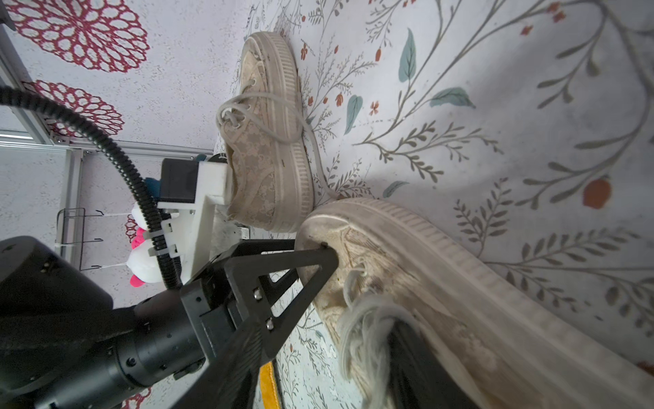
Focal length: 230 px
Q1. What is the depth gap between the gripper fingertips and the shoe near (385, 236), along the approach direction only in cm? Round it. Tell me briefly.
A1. Roughly 5cm ahead of the tips.

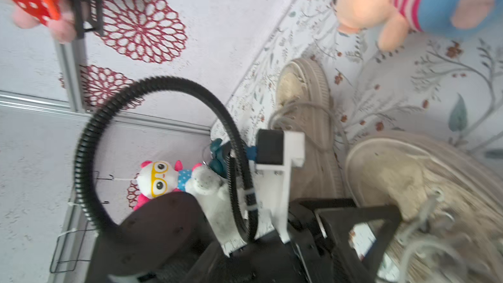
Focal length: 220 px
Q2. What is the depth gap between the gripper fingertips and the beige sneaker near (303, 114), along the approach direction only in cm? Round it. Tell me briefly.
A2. Roughly 22cm ahead of the tips.

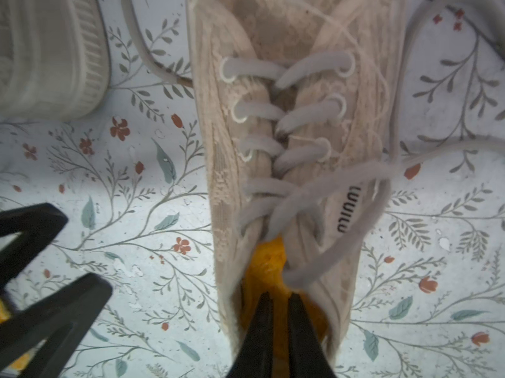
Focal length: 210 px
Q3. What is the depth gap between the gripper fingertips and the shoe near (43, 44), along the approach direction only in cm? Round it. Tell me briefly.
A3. Roughly 7cm ahead of the tips.

